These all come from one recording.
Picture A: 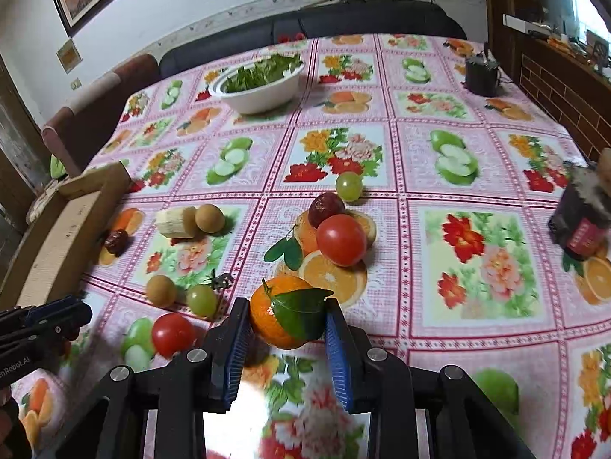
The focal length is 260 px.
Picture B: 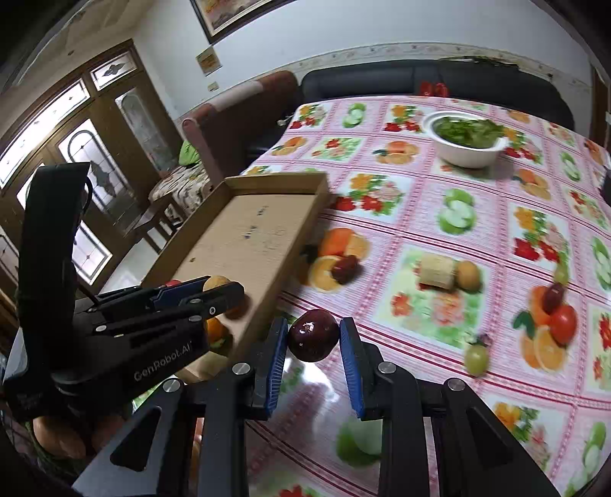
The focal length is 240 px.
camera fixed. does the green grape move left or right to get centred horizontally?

left

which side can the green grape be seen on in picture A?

left

